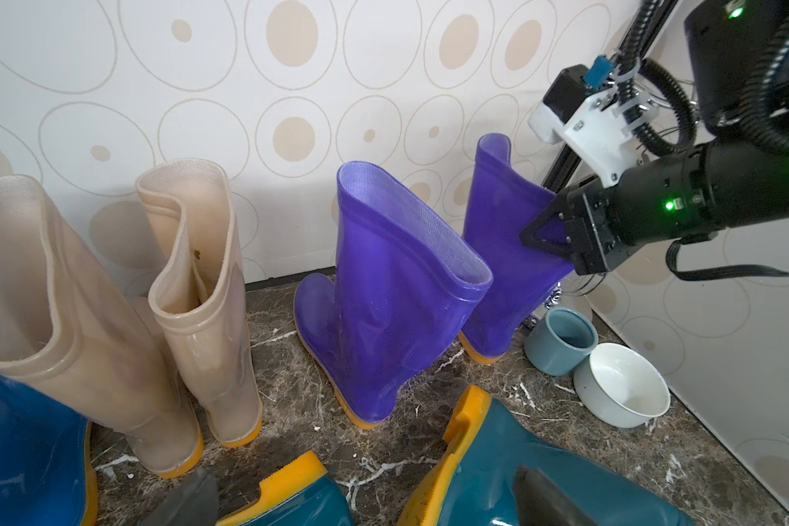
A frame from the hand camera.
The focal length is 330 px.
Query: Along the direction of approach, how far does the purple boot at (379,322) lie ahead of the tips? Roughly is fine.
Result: 20 cm along the approach axis.
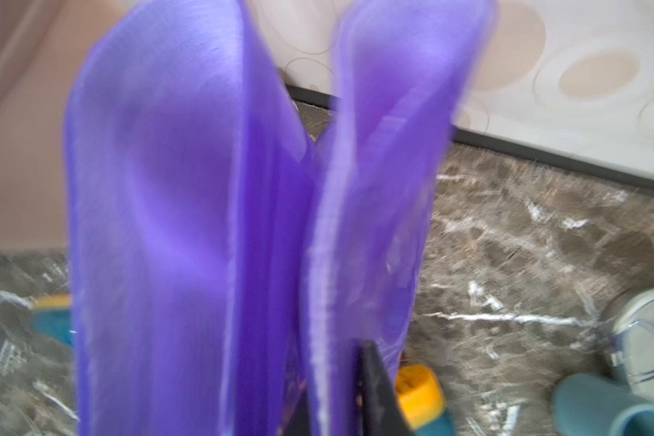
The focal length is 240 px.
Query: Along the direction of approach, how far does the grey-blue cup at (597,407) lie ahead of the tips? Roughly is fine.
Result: 7 cm along the approach axis.
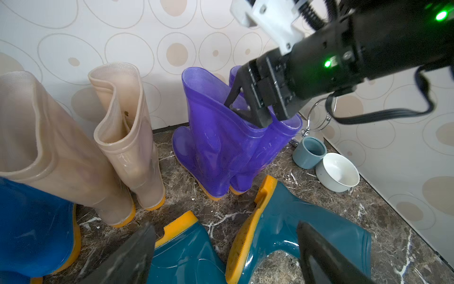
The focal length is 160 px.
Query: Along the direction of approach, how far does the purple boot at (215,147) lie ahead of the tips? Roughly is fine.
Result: 19 cm along the approach axis.
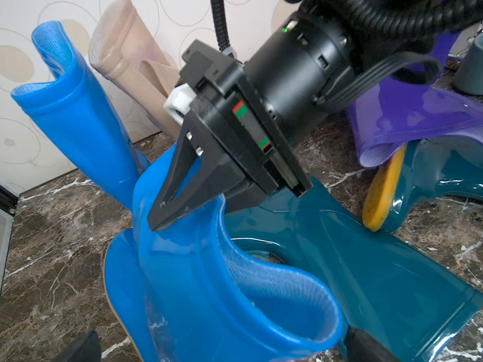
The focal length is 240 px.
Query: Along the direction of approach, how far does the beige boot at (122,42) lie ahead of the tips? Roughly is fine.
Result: 30 cm along the approach axis.
